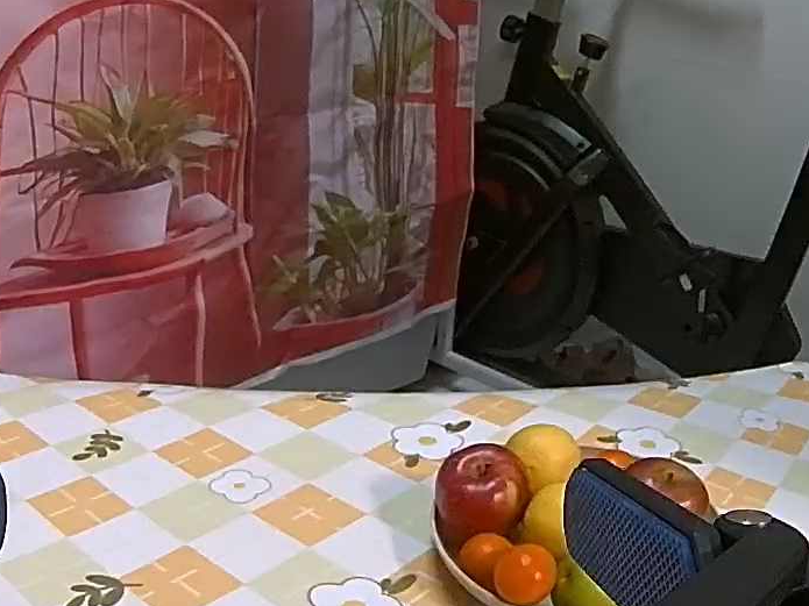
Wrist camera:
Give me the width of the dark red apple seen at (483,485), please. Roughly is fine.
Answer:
Approximately 6 centimeters.
